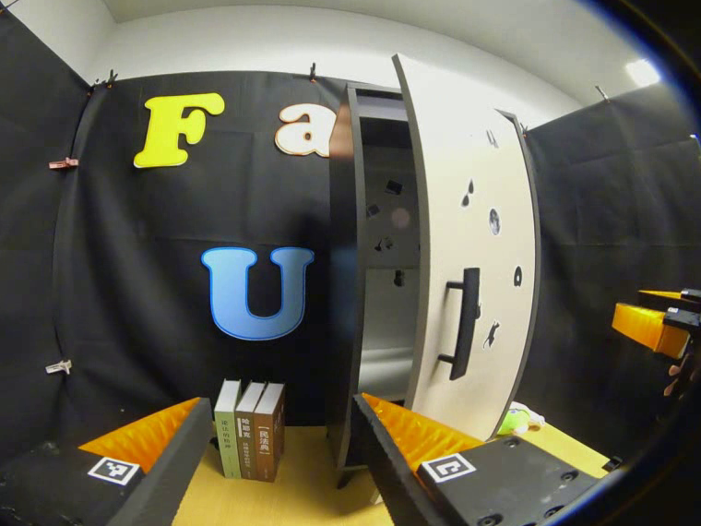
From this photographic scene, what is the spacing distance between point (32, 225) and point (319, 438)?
1.086 metres

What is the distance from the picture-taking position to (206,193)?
2.490 feet

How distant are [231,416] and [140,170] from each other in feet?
2.677

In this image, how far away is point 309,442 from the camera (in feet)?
2.390

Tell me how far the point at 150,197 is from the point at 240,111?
1.427 ft

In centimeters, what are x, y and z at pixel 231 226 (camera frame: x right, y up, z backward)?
(-33.8, 12.0, -78.6)

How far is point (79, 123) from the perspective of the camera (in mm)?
557

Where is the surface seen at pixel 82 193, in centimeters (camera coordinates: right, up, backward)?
(-77.2, 24.4, -57.8)

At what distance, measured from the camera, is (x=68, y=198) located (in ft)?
1.780

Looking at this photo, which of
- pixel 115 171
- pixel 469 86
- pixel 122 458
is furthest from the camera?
pixel 469 86

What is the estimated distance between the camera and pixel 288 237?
84.1 centimetres

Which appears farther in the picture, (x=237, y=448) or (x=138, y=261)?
(x=138, y=261)

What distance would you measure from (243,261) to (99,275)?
443mm

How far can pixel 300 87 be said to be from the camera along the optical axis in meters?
0.874

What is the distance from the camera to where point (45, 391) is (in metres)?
0.375

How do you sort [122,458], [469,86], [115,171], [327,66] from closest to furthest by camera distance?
[122,458]
[115,171]
[327,66]
[469,86]

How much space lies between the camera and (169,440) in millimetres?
80

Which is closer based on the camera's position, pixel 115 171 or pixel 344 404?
pixel 344 404

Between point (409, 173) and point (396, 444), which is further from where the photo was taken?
point (409, 173)

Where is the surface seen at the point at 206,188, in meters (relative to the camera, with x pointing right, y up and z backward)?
(-0.411, 0.251, -0.759)

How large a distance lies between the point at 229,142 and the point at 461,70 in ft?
4.012

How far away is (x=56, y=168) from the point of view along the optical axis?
1.594ft

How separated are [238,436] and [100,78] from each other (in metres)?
1.416
